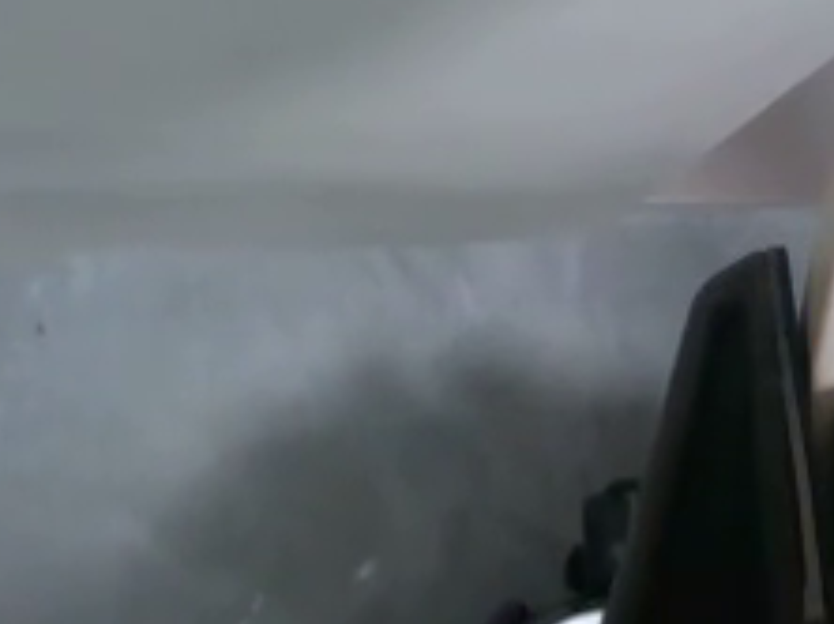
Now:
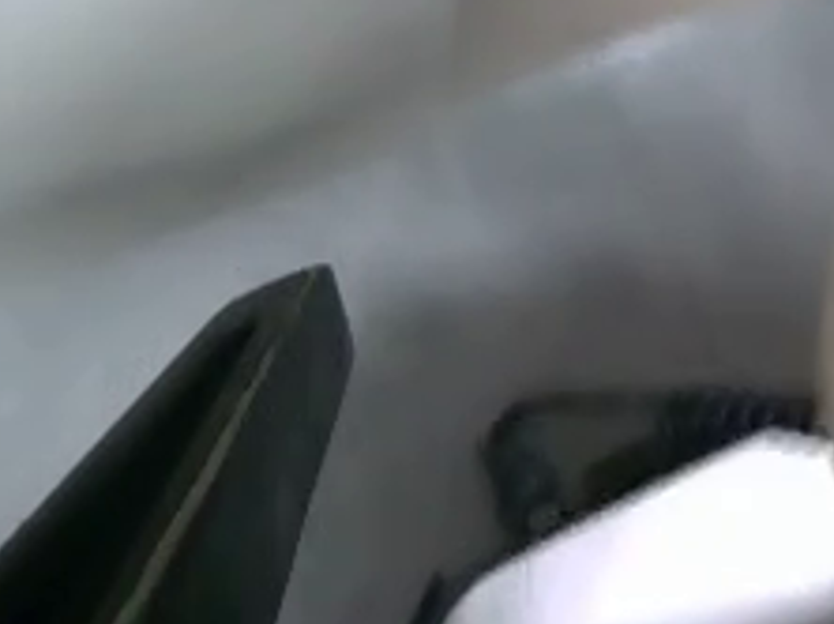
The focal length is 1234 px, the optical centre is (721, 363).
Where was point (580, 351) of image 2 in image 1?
[627, 453]
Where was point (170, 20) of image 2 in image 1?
[548, 96]
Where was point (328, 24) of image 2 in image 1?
[627, 131]
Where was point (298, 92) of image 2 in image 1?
[553, 170]
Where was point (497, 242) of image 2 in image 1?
[588, 337]
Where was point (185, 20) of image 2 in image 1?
[556, 99]
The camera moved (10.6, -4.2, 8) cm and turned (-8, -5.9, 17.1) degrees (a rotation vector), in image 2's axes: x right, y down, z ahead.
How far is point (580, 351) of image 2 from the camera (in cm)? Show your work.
In image 1: (627, 453)
Lens distortion: small
With the camera's turn undone = (627, 453) rotated by (8, 5.9, -17.1) degrees = (758, 288)
Shift in x = 758 - 580 = 178 px
Pixels from centre = 758 - 721 = 37 px
Depth = (focal length · move right - pixels from centre · move ahead) / shift = (1234 · 10.6 - 37 · 8) / 178 = (13080.4 - 296) / 178 = 12784.4 / 178 = 71.8 cm
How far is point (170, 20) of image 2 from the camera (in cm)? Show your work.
In image 1: (548, 96)
Lens distortion: small
With the camera's turn undone = (548, 96) rotated by (8, 5.9, -17.1) degrees = (572, -38)
Shift in x = 572 - 170 = 402 px
Pixels from centre = 572 - 721 = -149 px
Depth = (focal length · move right - pixels from centre · move ahead) / shift = (1234 · 10.6 - (-149) · 8) / 402 = (13080.4 - (-1192)) / 402 = 14272.4 / 402 = 35.5 cm
